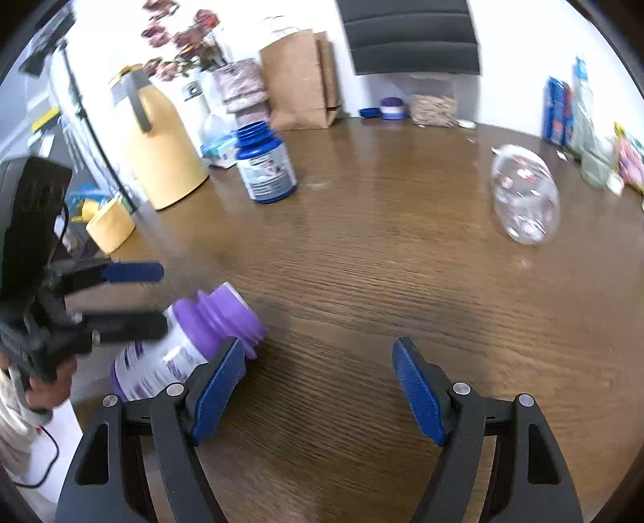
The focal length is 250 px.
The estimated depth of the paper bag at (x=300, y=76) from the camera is 0.445 metres.
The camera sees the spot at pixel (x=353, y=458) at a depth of 0.105 metres.
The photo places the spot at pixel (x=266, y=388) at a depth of 0.145 metres.
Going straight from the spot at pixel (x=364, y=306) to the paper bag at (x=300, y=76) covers 0.563 metres.
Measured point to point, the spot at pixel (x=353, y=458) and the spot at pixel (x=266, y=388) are 0.071 metres apart.
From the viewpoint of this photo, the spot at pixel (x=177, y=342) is 0.112 metres away.
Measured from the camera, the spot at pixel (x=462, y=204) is 0.220 metres away.
